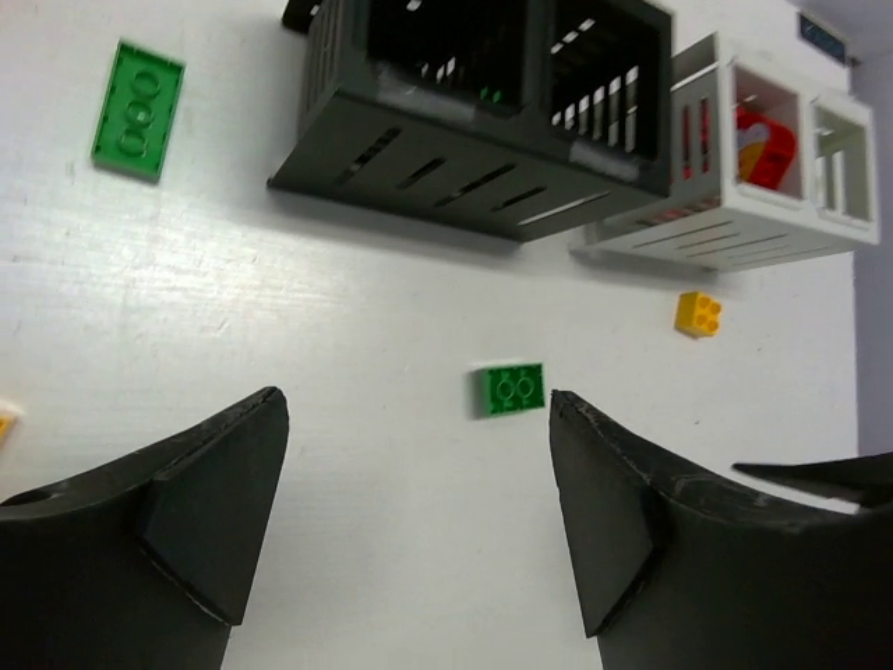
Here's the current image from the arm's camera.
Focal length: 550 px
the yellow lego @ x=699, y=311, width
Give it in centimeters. 4.0 centimeters.
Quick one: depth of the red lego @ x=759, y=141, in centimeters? 35.0 centimeters.
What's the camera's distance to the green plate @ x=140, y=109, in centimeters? 28.2 centimeters.
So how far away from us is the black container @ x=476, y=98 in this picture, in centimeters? 23.4 centimeters.
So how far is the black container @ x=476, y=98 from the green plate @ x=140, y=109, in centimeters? 17.9 centimeters.
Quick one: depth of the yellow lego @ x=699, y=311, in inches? 18.6 inches.
